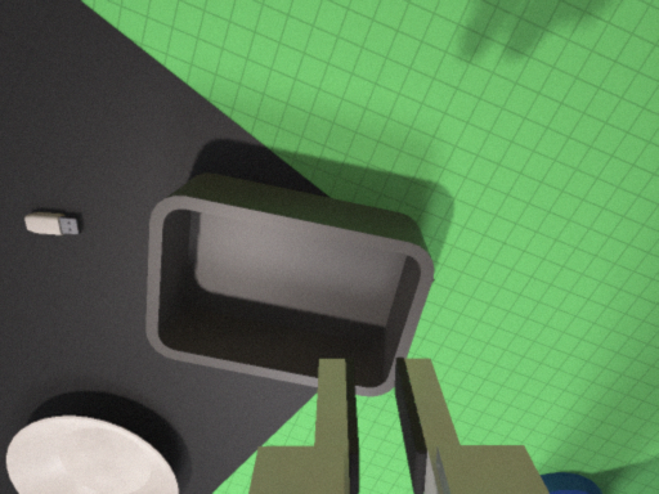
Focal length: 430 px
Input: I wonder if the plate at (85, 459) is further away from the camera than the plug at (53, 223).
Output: Yes
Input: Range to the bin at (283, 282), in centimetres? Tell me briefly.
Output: It's 32.6 cm away.
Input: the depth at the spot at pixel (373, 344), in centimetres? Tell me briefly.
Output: I'd estimate 34.1 cm.
